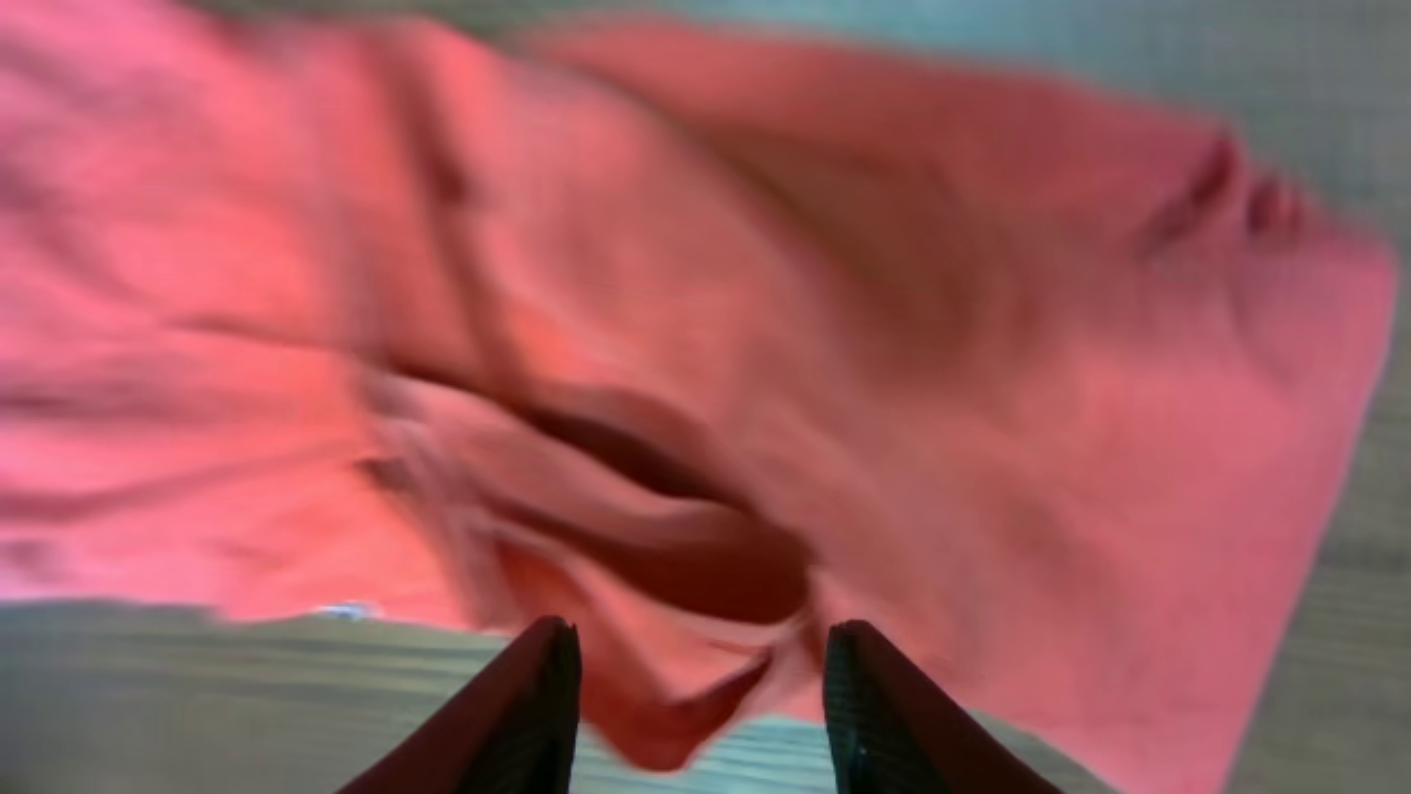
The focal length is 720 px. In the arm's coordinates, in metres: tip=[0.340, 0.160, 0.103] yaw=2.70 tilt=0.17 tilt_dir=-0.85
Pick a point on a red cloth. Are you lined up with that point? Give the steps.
Red cloth: pixel (801, 334)
Going straight down, the gripper lands at: (761, 388)
Error right in the picture ≈ 0.009 m
Error up in the picture ≈ 0.015 m
Picture right, in the arm's axes = (cos(yaw), sin(yaw)) = (cos(2.70), sin(2.70)) = (-0.904, 0.427)
Picture up, in the arm's axes = (-sin(yaw), cos(yaw)) = (-0.427, -0.904)
Move = error right * picture right + error up * picture up = 0.009 * (-0.904, 0.427) + 0.015 * (-0.427, -0.904) = (-0.015, -0.010) m
Target = tip + move = (0.340, 0.160) + (-0.015, -0.010) = (0.325, 0.150) m
Distance to move = sqrt((-0.015)^2 + (-0.010)^2) = 0.018 m
Lined up (within 0.02 m)? 0.018 < 0.02, so yes
